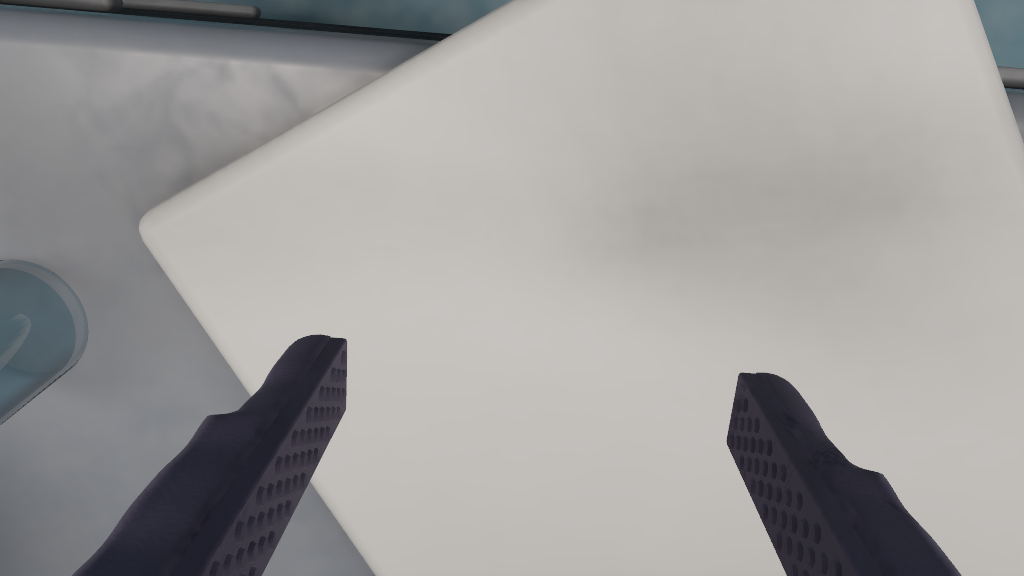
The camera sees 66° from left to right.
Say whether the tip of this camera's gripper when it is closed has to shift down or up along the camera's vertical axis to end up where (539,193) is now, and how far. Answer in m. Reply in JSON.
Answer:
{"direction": "up", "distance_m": 0.060}

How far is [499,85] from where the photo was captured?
0.308 metres

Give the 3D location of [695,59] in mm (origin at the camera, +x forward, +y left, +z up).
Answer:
(302, -70, 87)

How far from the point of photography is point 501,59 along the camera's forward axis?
305mm

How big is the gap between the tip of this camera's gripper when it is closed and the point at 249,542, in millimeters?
72

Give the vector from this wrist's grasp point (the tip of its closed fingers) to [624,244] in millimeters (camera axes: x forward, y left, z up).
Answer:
(159, -41, 40)

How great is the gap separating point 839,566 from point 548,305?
9.10 inches

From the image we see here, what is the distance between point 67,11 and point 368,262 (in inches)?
7.17

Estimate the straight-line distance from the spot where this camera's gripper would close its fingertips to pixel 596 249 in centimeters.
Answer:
16.7

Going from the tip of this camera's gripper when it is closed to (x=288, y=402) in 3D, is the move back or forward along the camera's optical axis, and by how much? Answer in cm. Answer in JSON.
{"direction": "back", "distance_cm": 3.2}

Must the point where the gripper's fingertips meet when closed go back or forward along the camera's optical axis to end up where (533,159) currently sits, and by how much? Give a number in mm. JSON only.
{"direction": "forward", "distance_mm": 149}

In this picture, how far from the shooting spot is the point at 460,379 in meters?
0.347

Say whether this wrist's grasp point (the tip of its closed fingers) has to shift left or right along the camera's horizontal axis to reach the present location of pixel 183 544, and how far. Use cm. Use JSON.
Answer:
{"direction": "left", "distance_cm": 4.6}

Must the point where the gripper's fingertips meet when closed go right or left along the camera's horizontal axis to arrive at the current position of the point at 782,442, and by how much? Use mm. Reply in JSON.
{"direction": "right", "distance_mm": 41}

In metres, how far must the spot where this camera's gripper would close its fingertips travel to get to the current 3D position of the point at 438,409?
0.191

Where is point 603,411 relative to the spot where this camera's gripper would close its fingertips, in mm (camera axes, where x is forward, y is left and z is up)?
(183, -35, -33)

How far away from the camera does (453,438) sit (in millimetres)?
356

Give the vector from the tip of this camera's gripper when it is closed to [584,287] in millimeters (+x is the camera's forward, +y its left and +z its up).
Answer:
(165, -25, 22)

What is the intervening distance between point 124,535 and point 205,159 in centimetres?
27.6

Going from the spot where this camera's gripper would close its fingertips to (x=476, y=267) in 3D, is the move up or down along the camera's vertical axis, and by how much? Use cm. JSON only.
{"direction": "up", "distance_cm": 3.0}
